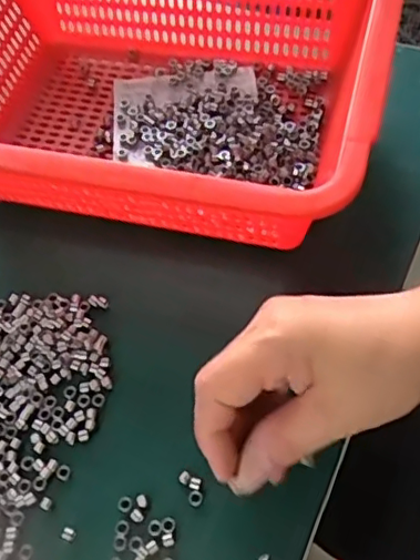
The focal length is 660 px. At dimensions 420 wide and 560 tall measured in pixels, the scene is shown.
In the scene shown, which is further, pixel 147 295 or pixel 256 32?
pixel 256 32

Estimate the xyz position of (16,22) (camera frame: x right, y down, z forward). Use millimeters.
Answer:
(-154, -204, 516)

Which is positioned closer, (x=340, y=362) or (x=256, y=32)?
(x=340, y=362)

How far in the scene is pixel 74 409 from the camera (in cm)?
38.5

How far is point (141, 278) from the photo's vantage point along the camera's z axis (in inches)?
16.79

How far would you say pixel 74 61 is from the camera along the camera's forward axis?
539 mm

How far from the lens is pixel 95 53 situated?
54.1 cm

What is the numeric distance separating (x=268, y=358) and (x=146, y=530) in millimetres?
132

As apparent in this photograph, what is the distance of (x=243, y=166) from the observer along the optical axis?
0.452 metres

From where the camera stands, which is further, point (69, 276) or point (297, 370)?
point (69, 276)

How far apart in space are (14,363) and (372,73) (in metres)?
0.273

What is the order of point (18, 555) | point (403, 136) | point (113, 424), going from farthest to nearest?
point (403, 136)
point (113, 424)
point (18, 555)

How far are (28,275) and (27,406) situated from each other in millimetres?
91

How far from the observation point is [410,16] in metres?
1.622

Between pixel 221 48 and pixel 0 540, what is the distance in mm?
381

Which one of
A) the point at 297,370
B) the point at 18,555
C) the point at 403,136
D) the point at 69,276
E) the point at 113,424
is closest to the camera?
the point at 297,370

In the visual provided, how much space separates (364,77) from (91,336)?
222 millimetres

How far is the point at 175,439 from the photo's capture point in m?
0.372

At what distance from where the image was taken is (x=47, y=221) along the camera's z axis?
0.455 metres

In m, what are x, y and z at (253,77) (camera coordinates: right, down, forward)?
(0.033, -0.157, 0.508)

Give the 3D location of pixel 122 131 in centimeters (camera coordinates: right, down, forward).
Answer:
(-6.6, -11.2, 49.1)

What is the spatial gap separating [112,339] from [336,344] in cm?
16.6

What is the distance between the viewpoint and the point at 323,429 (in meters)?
0.296
